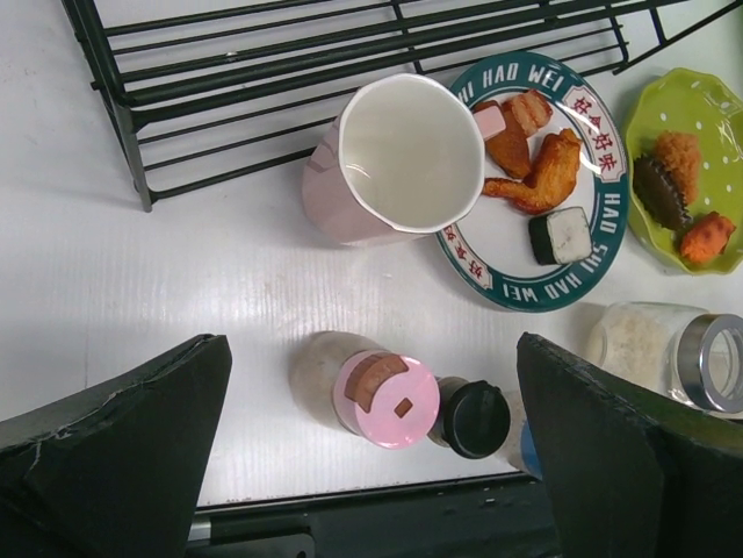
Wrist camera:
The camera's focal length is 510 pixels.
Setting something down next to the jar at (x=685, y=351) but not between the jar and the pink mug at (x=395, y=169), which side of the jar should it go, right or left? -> Right.
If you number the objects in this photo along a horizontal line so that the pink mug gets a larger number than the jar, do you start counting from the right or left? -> Right.
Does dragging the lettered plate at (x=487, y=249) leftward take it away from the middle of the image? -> No.
